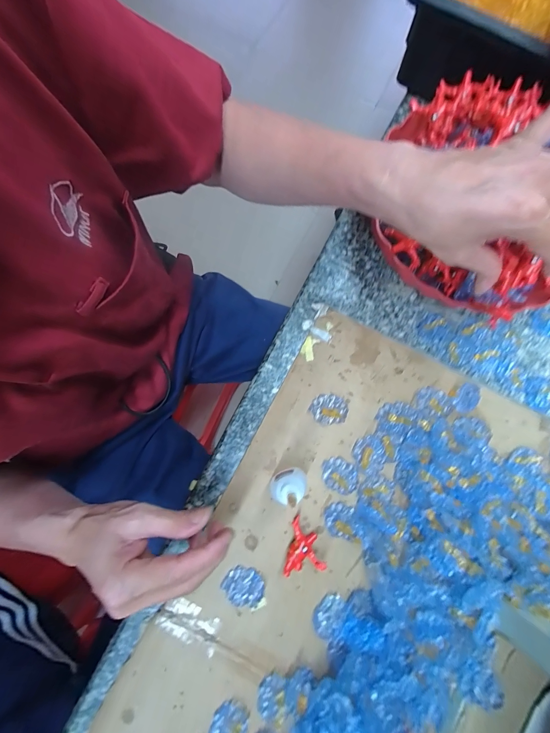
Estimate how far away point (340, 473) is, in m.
0.28
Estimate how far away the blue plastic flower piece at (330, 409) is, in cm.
30.0
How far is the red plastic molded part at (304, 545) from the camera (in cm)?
27.4
